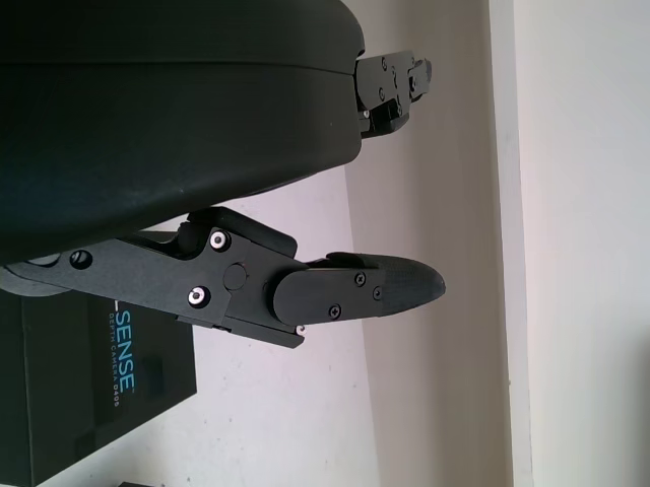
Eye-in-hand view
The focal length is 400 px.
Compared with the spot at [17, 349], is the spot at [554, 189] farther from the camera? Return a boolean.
True

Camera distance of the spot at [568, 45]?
Roughly 14.7 in

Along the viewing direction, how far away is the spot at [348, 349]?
Roughly 17.7 in

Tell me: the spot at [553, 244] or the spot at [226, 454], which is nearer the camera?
The spot at [226, 454]

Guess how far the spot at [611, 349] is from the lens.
Roughly 16.5 in

